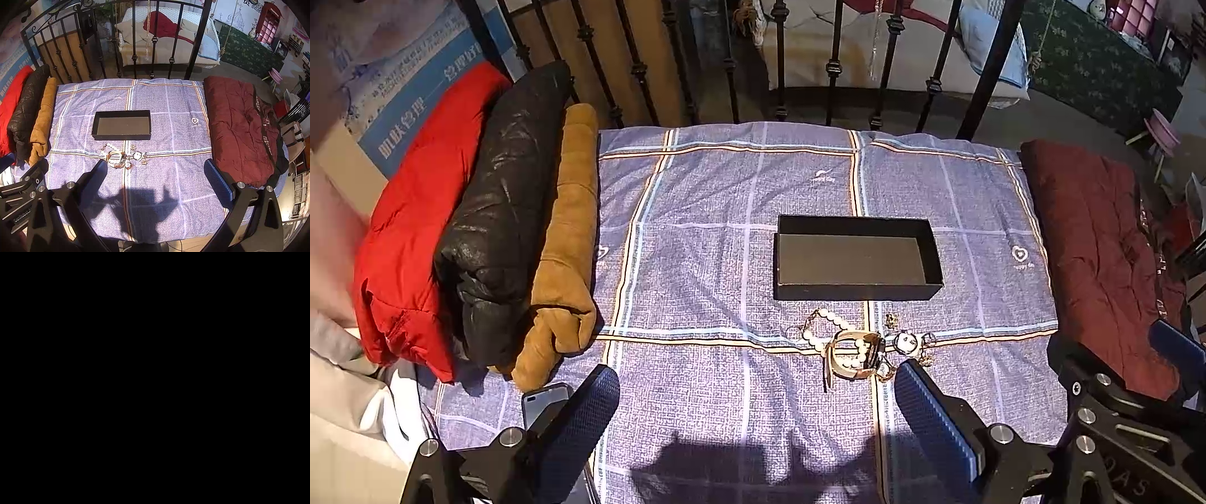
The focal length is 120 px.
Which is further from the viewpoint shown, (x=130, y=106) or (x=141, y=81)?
(x=141, y=81)

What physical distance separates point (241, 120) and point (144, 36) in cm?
133.5

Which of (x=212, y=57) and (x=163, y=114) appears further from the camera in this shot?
(x=212, y=57)

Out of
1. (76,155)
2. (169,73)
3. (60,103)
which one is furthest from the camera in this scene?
(169,73)

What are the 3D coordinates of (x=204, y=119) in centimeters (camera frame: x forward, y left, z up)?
(43.9, -19.4, 2.1)

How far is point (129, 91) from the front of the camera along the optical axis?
48.7 centimetres

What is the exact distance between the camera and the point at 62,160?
320 mm

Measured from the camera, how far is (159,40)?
1098 mm

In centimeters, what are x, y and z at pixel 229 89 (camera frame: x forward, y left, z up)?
(43.6, -33.5, 15.8)

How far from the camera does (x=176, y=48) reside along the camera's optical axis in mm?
1056

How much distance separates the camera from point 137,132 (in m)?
0.413

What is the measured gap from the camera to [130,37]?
102.2 cm

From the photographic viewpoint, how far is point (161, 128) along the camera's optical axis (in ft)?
1.390

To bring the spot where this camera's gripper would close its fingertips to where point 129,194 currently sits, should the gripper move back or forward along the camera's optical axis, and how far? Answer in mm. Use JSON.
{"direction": "forward", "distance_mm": 170}

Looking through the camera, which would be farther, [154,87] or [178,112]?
[154,87]

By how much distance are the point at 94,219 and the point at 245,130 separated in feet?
1.911

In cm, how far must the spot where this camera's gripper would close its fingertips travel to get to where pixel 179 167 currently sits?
25.3

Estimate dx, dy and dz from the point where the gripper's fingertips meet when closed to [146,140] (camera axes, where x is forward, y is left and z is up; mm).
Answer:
(272, 28, -17)

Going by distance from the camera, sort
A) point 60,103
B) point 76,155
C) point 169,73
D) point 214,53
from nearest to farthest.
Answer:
point 76,155
point 60,103
point 169,73
point 214,53

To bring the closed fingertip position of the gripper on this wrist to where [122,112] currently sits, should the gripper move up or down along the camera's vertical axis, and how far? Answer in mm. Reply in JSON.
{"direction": "up", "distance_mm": 80}

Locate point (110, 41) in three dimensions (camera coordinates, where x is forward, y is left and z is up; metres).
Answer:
(1.454, 0.698, 1.324)

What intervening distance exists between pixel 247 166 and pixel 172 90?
432 mm

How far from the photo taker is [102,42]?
1.454 m

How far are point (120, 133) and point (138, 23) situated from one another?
141.2 centimetres

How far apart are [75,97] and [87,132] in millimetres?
217

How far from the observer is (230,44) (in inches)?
54.93

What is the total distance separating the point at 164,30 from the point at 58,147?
5.001ft
